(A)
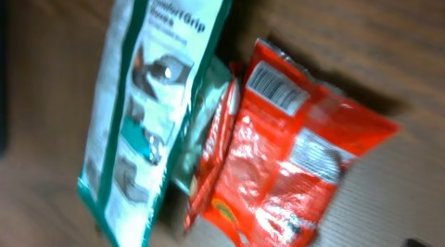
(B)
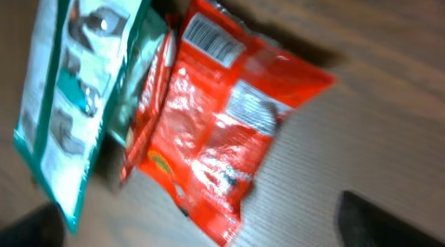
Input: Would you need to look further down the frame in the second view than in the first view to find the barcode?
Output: no
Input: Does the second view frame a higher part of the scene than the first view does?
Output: no
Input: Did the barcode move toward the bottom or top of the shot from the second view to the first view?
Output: bottom
